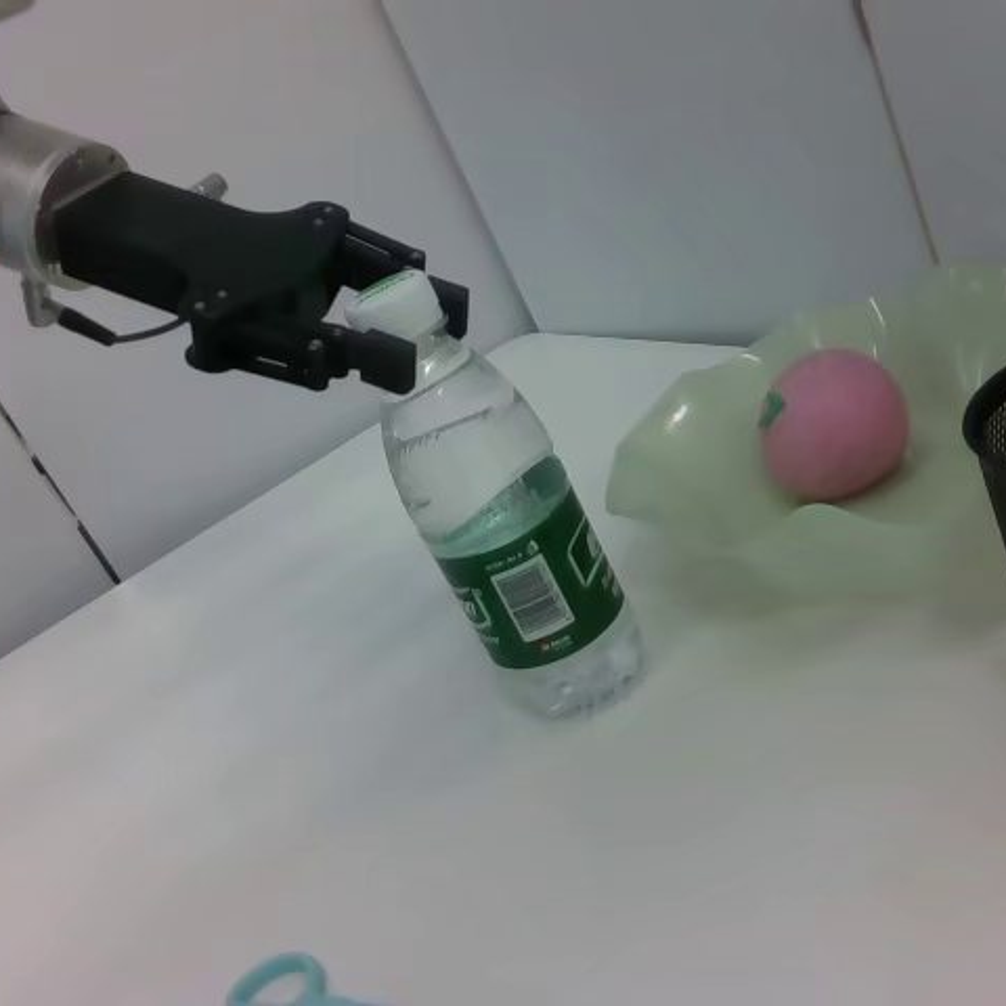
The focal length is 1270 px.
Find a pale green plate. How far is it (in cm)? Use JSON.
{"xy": [688, 476], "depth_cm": 57.3}
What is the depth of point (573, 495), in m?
0.472
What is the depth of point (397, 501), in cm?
78.7
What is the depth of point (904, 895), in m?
0.352
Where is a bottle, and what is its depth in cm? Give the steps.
Position in the image: (478, 476)
Edge pixels: (382, 282), (594, 707)
Apparent size = sqrt((594 - 382)**2 + (707 - 282)**2) = 475 px
True size ~ 17.9 cm
Depth = focal length * true size / apparent size = 1270 * 17.9 / 475 = 47.9 cm
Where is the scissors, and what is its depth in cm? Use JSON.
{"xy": [283, 965], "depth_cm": 43.6}
